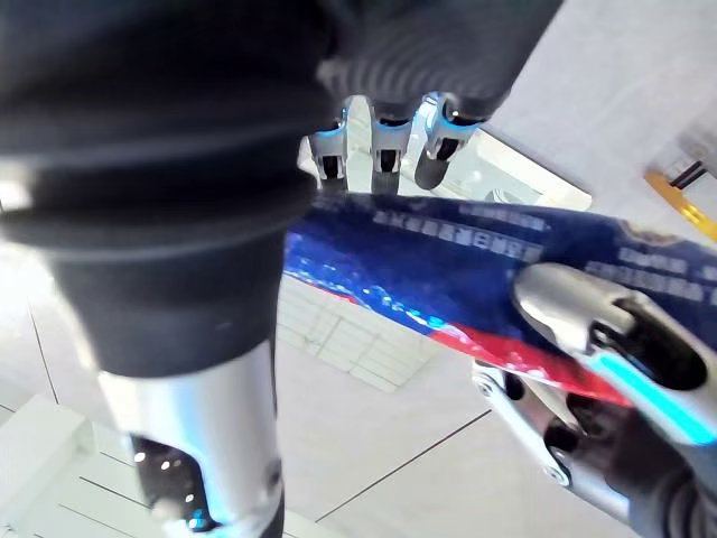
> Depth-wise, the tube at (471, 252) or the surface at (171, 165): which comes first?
surface at (171, 165)
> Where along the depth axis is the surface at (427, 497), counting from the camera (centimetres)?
89.3
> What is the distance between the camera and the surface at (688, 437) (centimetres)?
7.2
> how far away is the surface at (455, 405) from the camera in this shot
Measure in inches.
26.2
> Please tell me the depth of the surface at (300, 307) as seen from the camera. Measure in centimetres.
60.6
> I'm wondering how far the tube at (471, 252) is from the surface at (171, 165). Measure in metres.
0.089
